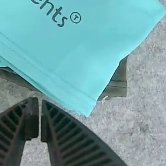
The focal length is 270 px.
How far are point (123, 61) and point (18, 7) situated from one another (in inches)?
5.44

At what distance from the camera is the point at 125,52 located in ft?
0.89

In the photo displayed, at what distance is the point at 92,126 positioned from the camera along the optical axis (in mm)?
328

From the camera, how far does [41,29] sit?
0.25 meters

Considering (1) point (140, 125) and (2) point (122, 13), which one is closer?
(2) point (122, 13)

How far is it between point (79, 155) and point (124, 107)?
0.817 ft

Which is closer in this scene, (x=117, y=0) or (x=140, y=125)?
(x=117, y=0)

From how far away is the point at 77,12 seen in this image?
0.870 feet

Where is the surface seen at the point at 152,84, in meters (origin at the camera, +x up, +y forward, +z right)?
(-0.002, 0.351, 0.087)

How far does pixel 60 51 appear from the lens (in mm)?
252

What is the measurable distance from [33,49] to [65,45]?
0.106 feet

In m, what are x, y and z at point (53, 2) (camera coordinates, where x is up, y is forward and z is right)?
(0.079, 0.255, -0.029)

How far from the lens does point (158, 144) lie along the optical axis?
1.195 feet

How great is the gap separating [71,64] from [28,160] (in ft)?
0.42

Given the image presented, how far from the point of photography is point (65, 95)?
0.808ft

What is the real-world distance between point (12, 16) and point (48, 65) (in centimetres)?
5.6

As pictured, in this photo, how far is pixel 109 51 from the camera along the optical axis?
0.874 feet

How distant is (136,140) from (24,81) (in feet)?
0.56

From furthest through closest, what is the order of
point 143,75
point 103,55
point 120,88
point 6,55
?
point 143,75 → point 120,88 → point 103,55 → point 6,55

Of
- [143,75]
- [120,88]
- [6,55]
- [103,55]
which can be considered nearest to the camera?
[6,55]

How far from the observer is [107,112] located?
1.093ft

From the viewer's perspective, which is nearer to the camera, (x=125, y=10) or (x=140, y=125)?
(x=125, y=10)

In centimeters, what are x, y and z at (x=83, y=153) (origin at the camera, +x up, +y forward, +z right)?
(-2.5, 9.8, 0.0)
